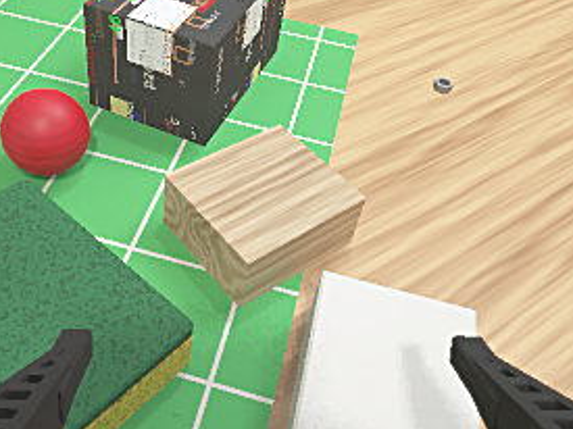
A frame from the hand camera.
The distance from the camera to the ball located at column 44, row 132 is 0.264 m.
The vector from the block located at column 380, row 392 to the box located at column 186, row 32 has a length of 0.172 m.
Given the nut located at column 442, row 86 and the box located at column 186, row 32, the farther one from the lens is the nut.
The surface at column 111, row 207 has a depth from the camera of 0.285 m.
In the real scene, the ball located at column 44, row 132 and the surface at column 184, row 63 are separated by 0.071 m, point to point.
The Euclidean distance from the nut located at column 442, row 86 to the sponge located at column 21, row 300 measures 0.271 m.
